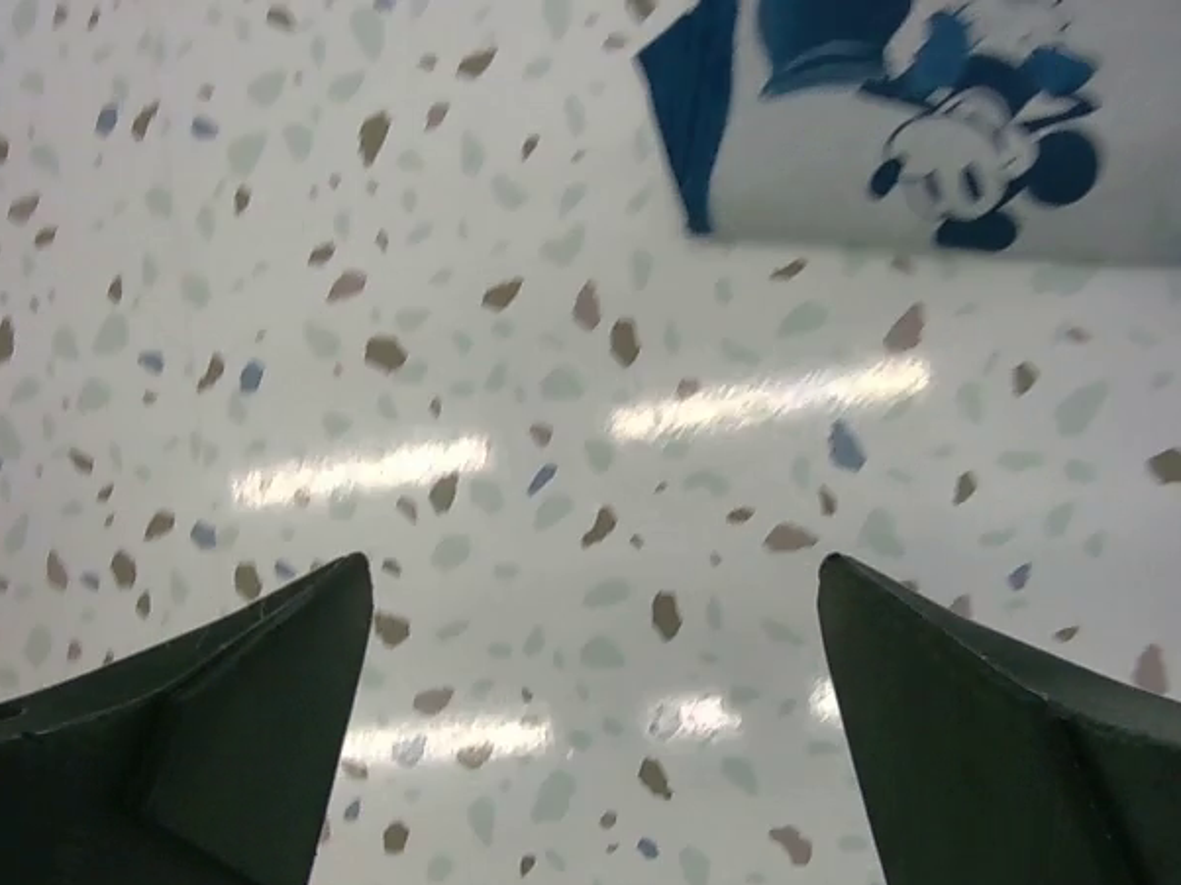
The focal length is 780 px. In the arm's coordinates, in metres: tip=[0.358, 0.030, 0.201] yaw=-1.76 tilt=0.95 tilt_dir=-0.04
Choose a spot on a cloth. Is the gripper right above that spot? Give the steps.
Cloth: pixel (1030, 128)
Where the gripper would land: (689, 551)
Error right in the picture ≈ 0.133 m
Error up in the picture ≈ 0.162 m
Picture right, in the arm's axes = (cos(yaw), sin(yaw)) = (cos(-1.76), sin(-1.76)) = (-0.188, -0.982)
Picture up, in the arm's axes = (-sin(yaw), cos(yaw)) = (0.982, -0.188)
Move = error right × picture right + error up × picture up = 0.133 × (-0.188, -0.982) + 0.162 × (0.982, -0.188) = (0.134, -0.161) m
New position = tip + move = (0.358, 0.030) + (0.134, -0.161) = (0.492, -0.131) m
Distance to move = √(0.134² + (-0.161)²) = 0.209 m
Lined up (within 0.02 m)? 0.209 ≥ 0.02, so no
